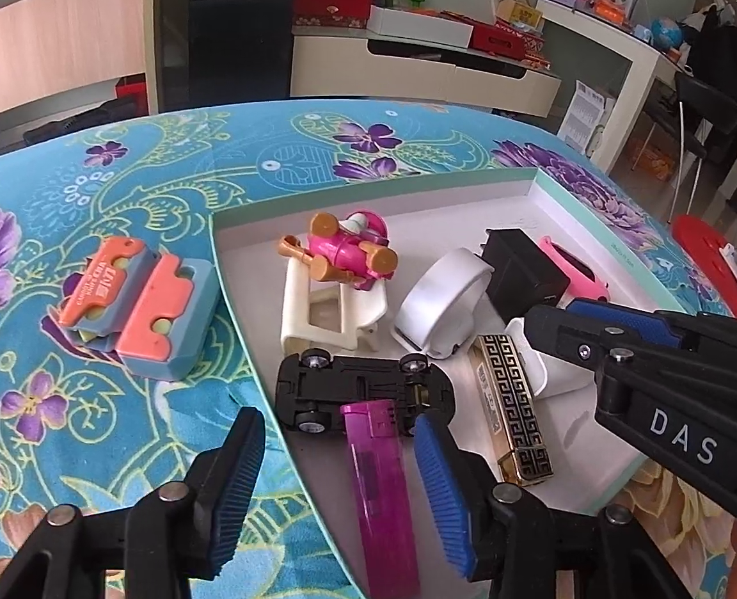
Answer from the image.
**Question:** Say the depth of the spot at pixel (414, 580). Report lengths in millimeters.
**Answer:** Looks like 119 mm.

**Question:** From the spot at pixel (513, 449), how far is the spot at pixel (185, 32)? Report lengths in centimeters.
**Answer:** approx 148.8 cm

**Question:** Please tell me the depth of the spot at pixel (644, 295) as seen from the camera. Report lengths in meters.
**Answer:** Looks like 0.264 m.

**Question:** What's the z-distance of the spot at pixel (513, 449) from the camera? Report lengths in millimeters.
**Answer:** 158 mm from the camera.

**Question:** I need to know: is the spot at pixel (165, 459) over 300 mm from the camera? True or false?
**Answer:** False.

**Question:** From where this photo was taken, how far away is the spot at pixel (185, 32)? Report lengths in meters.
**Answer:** The depth is 1.022 m.

